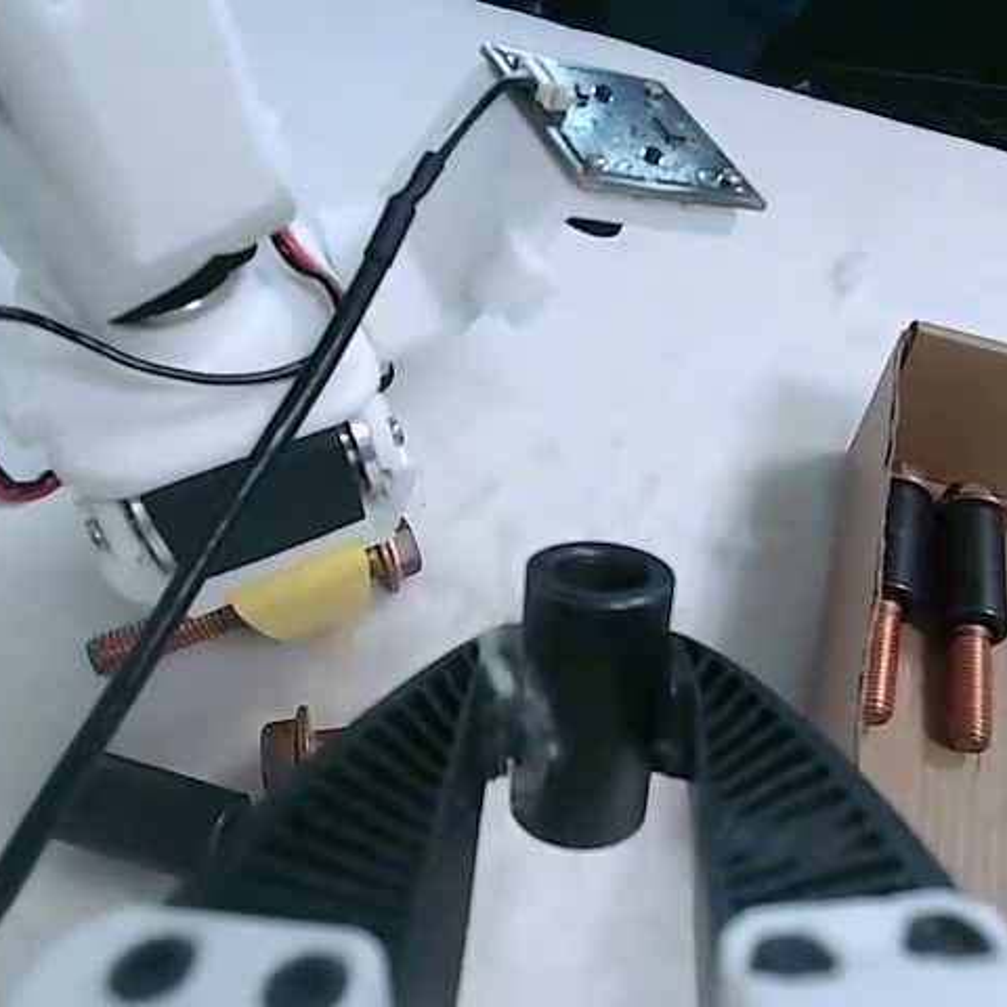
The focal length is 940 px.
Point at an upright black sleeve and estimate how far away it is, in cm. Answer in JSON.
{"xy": [594, 695], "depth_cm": 11.9}
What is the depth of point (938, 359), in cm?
24.8
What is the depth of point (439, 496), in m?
0.262
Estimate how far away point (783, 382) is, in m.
0.308
